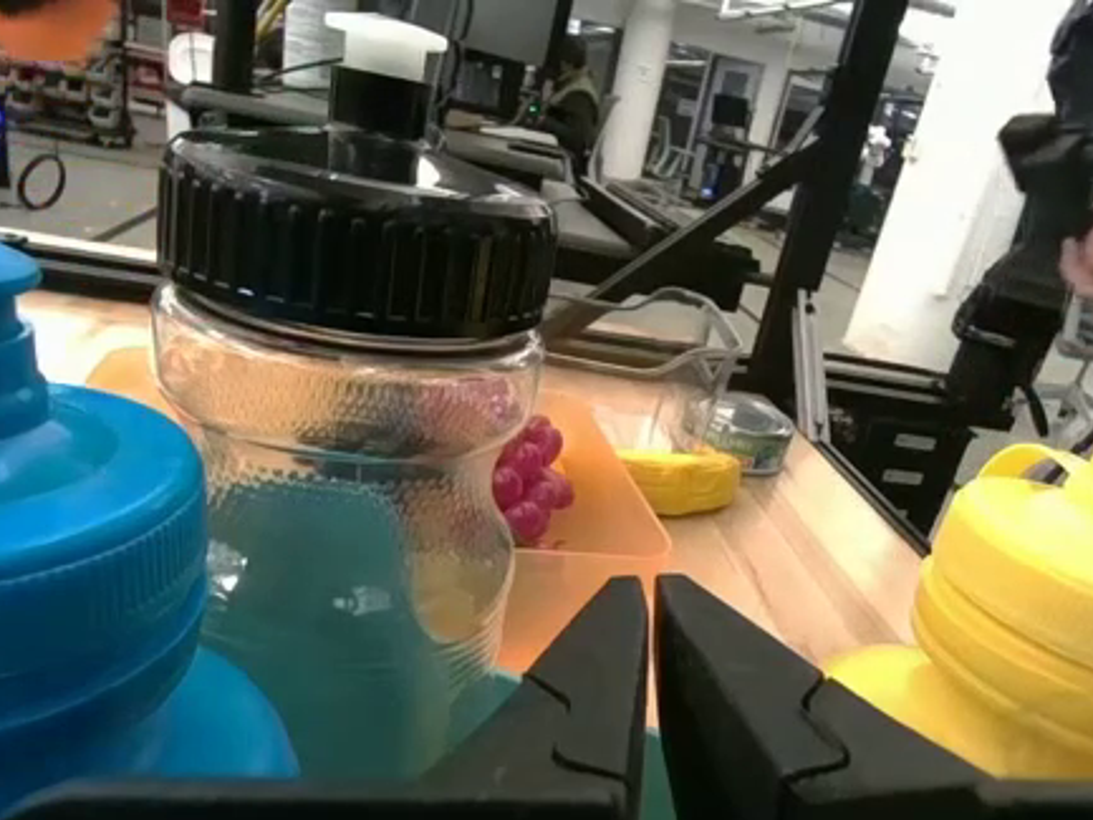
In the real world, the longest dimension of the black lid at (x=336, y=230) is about 2.4 in.
